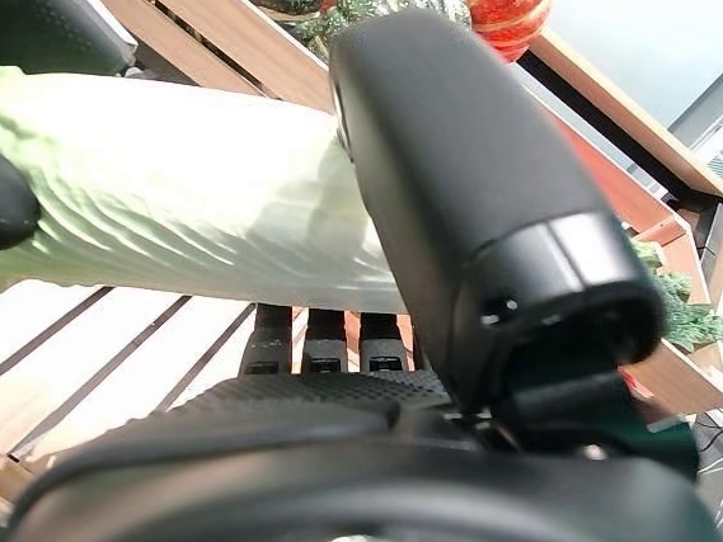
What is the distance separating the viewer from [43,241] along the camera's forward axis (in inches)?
4.87

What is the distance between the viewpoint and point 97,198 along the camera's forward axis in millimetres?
118

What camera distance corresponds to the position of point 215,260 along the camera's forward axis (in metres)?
0.123

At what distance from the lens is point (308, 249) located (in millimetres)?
119

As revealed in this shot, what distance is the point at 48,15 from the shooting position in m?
0.149

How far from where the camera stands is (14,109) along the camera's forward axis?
11.9 centimetres

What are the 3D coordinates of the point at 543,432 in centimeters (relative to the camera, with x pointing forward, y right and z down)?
(5.2, 2.4, 2.2)

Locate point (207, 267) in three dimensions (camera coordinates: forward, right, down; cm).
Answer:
(12.4, -4.9, -0.1)

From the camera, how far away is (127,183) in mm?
118

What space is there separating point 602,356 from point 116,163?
0.135 meters

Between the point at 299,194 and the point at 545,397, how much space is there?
88 millimetres

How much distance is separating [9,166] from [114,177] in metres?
0.031

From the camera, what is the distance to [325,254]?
119 millimetres

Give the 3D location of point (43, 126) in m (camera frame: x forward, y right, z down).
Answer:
(0.119, -0.098, -0.045)

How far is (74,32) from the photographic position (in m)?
0.156
